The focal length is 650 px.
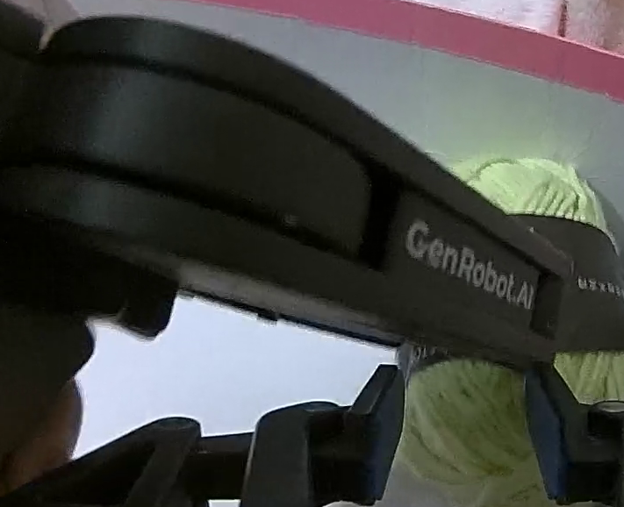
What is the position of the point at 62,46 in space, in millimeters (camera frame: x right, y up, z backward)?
(-23, 18, -54)

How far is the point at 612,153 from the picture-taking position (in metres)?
0.196

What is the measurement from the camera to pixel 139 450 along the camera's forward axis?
0.288 ft

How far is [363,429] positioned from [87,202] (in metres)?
0.065

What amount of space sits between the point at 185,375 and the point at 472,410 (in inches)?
4.87

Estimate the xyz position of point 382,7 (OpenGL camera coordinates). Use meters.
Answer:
(0.020, 0.076, -0.193)

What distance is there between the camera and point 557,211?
0.614ft

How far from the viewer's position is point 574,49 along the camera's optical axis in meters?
0.173

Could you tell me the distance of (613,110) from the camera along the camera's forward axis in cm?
18.4

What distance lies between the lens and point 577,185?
196 mm

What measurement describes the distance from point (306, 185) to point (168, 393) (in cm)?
20.3

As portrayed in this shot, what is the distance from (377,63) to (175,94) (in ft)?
0.560

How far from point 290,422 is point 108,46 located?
2.43 inches

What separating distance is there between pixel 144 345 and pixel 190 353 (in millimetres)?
21

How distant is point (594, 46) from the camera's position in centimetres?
17.0

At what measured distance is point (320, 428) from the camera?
9.9 cm

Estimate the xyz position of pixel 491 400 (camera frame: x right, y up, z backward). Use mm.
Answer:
(45, -38, -161)

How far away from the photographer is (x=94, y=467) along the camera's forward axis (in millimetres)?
84
